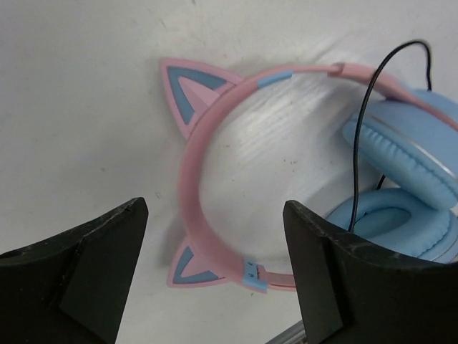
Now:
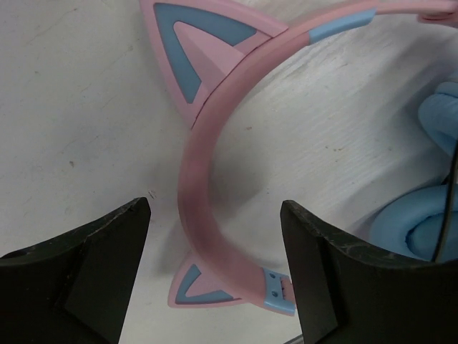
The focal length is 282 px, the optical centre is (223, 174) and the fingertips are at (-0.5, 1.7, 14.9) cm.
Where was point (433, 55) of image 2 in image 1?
[349, 97]
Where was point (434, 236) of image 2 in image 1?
[370, 226]
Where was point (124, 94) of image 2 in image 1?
[143, 121]
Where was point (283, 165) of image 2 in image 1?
[254, 174]
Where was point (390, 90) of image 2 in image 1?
[324, 120]
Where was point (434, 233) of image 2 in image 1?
[371, 225]
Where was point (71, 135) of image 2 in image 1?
[104, 149]
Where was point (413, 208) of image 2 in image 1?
[354, 207]
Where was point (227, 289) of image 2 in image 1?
[213, 270]
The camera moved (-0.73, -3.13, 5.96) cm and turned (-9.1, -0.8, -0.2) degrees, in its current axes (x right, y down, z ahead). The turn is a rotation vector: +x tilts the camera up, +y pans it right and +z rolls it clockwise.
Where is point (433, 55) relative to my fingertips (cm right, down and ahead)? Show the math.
Match in image 1: (349, 97)
Lens distortion: small
Without the rotation = (349, 97) rotated by (9.1, 0.8, 0.2) degrees = (362, 46)
Parallax in x = 362 - 433 = -71 px
Pixels from centre = 362 - 223 = 139 px
Depth = (focal length * move right - pixels from centre * move ahead) / parallax = (282 * (-0.73) - 139 * 5.96) / (-71) = (-205.86 - 828.44) / (-71) = -1034.3 / (-71) = 14.6 cm
Right of the camera = (x - centre x) * depth / focal length = (433 - 223) * 14.6 / 282 = 10.9 cm
Down from the camera = (y - centre y) * depth / focal length = (55 - 174) * 14.6 / 282 = -6.2 cm
From the fingertips = (right, down, depth) - fingertips = (10.9, -6.2, 14.6) - (-0.5, 1.7, 14.9) = (11.4, -7.9, -0.3) cm
Would the fingertips close on that exact spot? no
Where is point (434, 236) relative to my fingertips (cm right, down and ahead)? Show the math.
Match in image 1: (370, 226)
Lens distortion: small
Without the rotation = (370, 226) rotated by (9.1, 0.8, 0.2) degrees = (372, 181)
Parallax in x = 372 - 434 = -62 px
Pixels from centre = 372 - 223 = 149 px
Depth = (focal length * move right - pixels from centre * move ahead) / parallax = (282 * (-0.73) - 149 * 5.96) / (-62) = (-205.86 - 888.04) / (-62) = -1093.9 / (-62) = 17.6 cm
Right of the camera = (x - centre x) * depth / focal length = (434 - 223) * 17.6 / 282 = 13.2 cm
Down from the camera = (y - centre y) * depth / focal length = (236 - 174) * 17.6 / 282 = 3.9 cm
From the fingertips = (right, down, depth) - fingertips = (13.2, 3.9, 17.6) - (-0.5, 1.7, 14.9) = (13.7, 2.2, 2.7) cm
Would the fingertips close on that exact spot? no
